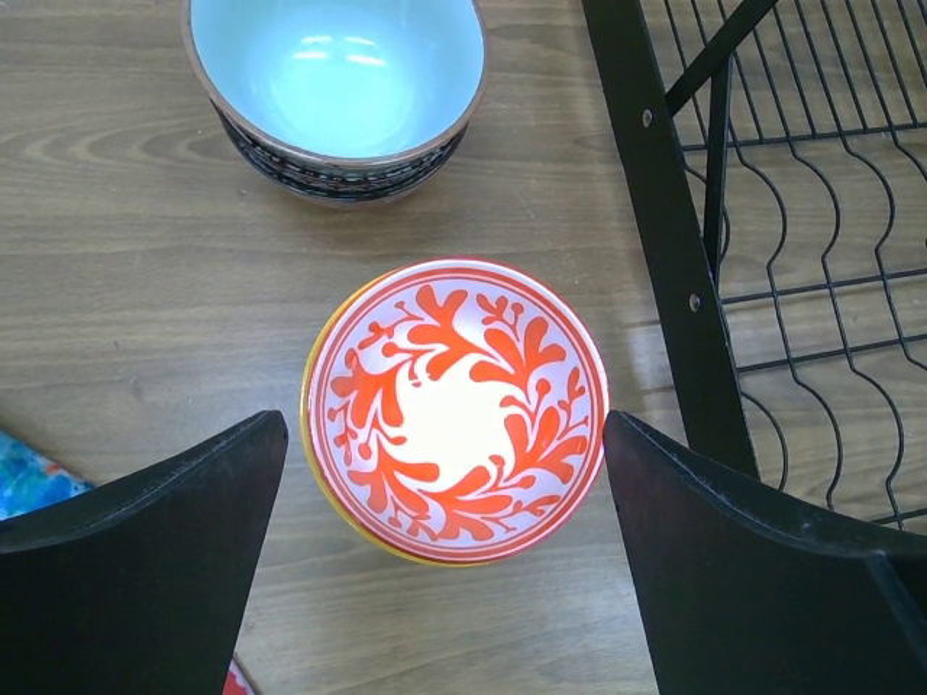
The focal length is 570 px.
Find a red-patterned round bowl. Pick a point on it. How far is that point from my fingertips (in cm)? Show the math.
Where the fingertips would meet: at (442, 426), depth: about 14.9 cm
Red-patterned round bowl: at (455, 391), depth: about 25.8 cm
Forward = object depth - fingertip depth = 25.8 - 14.9 = 10.9 cm
Right of the fingertips: about 0.1 cm
Down from the fingertips: about -0.2 cm
Distance = sqrt(forward^2 + right^2 + down^2) = sqrt(10.9^2 + 0.1^2 + (-0.2)^2) = 10.9 cm
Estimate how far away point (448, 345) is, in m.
0.255
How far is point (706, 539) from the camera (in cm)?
8.8
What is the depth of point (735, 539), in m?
0.078
